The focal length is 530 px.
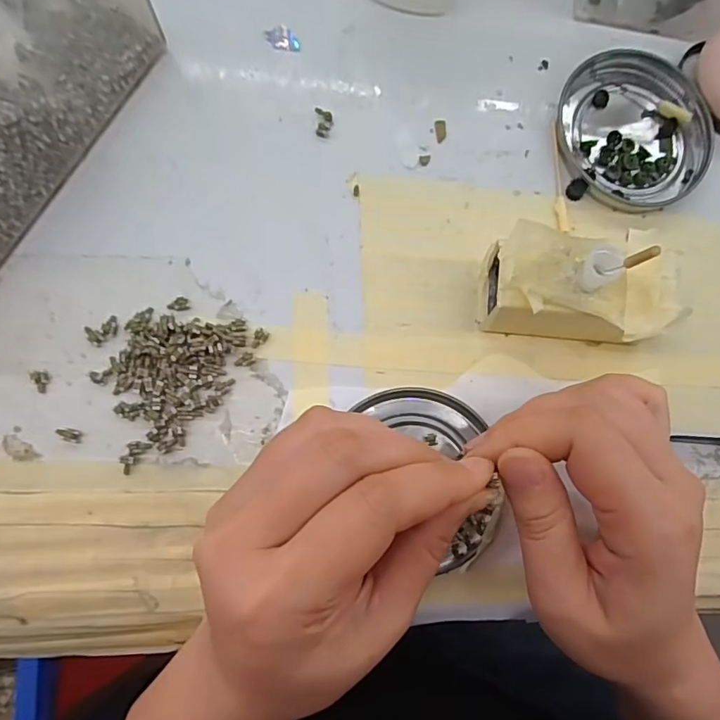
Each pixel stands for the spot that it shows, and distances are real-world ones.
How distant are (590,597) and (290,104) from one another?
0.820 feet

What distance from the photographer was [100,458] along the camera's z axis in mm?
235

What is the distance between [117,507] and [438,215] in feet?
0.62

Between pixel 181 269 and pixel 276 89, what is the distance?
95mm

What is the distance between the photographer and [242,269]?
256 mm

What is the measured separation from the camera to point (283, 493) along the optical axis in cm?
14.6

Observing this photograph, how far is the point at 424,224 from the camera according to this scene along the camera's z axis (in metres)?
0.26

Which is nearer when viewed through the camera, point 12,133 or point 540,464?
point 540,464

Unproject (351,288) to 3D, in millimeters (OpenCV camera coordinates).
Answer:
(-1, -30, 253)

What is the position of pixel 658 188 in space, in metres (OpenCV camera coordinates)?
(0.151, -0.085, 0.260)

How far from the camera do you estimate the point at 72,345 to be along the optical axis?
0.25 metres

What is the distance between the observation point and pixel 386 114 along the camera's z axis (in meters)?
0.27

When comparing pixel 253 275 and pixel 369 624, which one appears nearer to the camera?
pixel 369 624

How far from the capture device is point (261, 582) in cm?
13.6

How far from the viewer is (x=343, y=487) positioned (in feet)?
0.47

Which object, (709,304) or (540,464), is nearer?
(540,464)

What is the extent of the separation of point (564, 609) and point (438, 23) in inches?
10.96

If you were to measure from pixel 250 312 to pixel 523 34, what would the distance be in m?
0.19

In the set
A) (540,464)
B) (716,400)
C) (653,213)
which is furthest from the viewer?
(653,213)

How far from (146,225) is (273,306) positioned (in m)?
0.06

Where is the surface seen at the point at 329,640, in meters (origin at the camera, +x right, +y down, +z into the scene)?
(-0.009, 0.084, 0.149)

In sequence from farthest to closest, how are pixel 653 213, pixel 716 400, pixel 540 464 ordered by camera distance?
1. pixel 653 213
2. pixel 716 400
3. pixel 540 464

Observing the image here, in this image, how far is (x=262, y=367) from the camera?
0.24 m
